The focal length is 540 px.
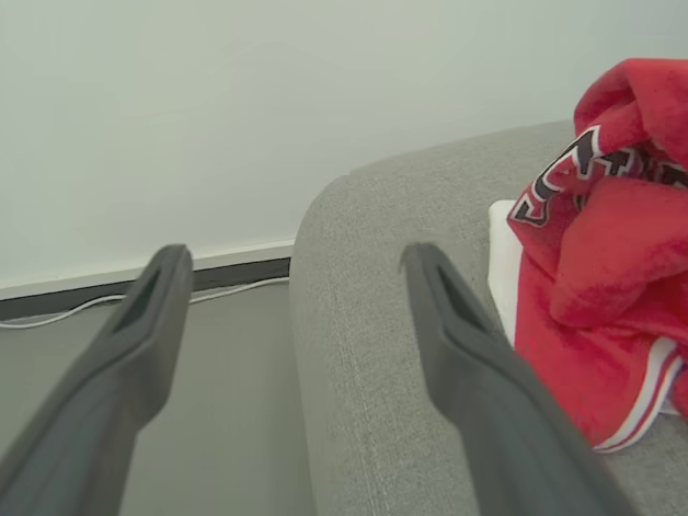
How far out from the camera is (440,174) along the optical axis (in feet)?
1.392

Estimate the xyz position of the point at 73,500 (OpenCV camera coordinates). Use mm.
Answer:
(-31, 28, 61)

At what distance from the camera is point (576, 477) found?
0.068 meters

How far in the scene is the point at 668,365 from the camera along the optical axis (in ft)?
0.770

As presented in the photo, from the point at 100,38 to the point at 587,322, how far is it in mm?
604

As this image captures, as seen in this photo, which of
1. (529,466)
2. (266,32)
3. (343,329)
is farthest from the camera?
(266,32)

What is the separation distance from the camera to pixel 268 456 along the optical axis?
62.5cm

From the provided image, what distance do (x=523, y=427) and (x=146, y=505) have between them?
619 millimetres

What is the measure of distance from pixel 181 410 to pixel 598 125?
0.601 meters

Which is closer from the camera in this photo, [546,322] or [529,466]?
[529,466]

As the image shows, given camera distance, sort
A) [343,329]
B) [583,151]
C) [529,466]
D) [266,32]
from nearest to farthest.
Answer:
[529,466] < [583,151] < [343,329] < [266,32]

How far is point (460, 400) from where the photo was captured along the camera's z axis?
8.7 cm

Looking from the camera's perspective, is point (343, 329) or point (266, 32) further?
point (266, 32)

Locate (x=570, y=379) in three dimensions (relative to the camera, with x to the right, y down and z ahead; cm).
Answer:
(8.7, 4.7, 22.3)

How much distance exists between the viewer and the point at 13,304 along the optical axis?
0.817 meters

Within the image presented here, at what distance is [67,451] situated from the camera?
0.212 ft

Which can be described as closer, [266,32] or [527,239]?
[527,239]

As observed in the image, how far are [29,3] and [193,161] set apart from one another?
0.273 metres

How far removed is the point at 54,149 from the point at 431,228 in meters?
0.555

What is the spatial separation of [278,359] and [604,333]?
0.539 metres

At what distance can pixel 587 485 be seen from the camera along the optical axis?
67 mm

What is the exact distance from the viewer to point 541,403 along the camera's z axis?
0.254 ft

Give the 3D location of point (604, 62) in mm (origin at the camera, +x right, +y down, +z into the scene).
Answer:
(328, -247, 699)
